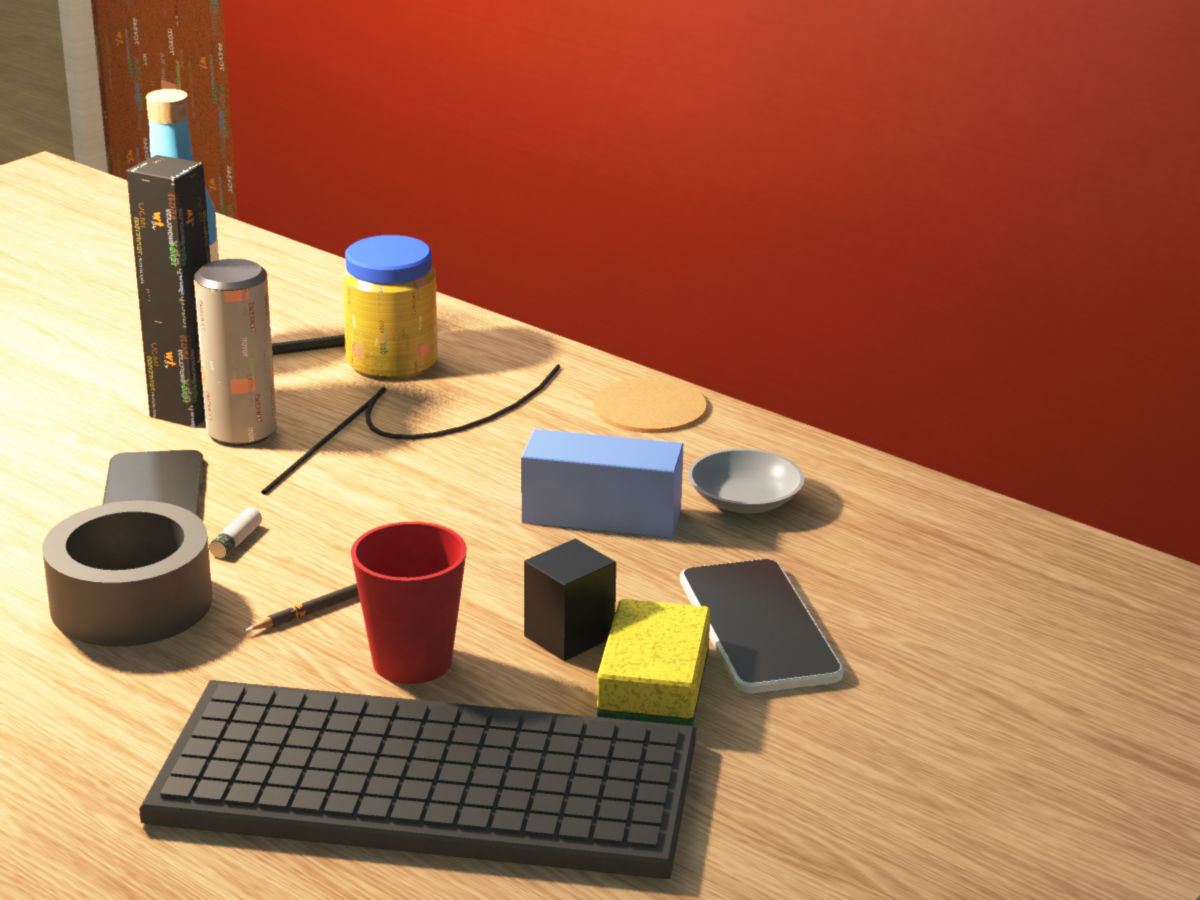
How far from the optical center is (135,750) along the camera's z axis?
127.6cm

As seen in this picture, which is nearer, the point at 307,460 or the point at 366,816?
the point at 366,816

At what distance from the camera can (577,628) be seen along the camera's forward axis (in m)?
1.36

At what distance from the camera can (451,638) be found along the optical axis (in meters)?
1.34

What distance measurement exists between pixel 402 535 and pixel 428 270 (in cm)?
39.6

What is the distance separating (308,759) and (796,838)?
0.28 m

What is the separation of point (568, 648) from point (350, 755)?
0.588 feet

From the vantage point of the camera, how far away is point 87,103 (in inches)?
135.35

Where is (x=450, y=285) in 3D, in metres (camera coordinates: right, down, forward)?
(-0.157, -0.172, 2.248)

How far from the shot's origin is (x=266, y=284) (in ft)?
5.17

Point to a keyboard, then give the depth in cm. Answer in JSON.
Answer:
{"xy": [428, 778], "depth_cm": 122.7}

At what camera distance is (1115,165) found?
5.594ft

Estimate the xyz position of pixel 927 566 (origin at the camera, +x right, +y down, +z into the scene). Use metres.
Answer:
(0.225, 0.080, 1.477)

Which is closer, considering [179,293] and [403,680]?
[403,680]

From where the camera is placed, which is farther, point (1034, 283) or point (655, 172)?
point (655, 172)

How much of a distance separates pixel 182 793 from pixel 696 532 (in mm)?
449

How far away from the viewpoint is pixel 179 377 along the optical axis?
1.63m

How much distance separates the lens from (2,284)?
187.9 cm
